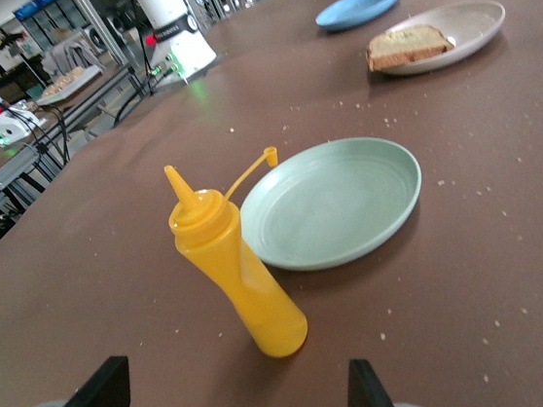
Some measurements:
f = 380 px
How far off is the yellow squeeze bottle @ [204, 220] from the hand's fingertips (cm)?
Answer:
9.2
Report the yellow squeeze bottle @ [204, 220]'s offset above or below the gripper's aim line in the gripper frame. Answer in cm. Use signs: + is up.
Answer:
5.8
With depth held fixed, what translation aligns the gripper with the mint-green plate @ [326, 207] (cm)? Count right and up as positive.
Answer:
(7.8, 5.4)
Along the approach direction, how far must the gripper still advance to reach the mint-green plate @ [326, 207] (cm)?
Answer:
25.5
